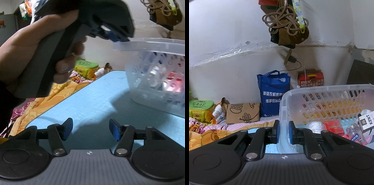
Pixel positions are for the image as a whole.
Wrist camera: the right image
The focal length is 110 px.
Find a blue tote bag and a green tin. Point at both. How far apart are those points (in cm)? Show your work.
Blue tote bag: at (273, 96), depth ≈ 84.7 cm
Green tin: at (200, 107), depth ≈ 72.3 cm
Offset across the image ≈ 63.4 cm
Depth offset = 84.7 - 72.3 = 12.4 cm
Total distance = √(offset across the image² + depth offset²) = √(63.4² + 12.4²) = 64.6 cm
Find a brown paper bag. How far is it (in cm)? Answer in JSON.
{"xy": [242, 113], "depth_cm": 89.0}
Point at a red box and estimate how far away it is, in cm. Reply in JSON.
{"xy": [334, 126], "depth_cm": 24.7}
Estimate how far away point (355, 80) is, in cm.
102.5
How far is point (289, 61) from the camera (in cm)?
90.2
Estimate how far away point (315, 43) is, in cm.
90.7
